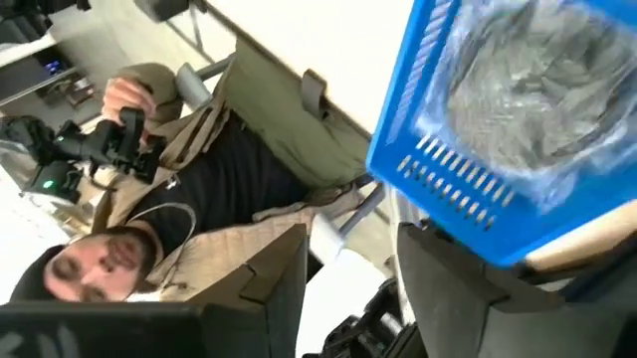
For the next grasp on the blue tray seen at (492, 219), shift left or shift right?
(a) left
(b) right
(b)
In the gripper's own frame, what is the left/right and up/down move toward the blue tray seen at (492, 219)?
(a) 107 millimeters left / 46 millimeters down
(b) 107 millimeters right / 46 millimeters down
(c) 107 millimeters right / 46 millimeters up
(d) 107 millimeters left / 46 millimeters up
(b)
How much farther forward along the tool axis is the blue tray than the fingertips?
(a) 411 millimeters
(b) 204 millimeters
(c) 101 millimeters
(c)
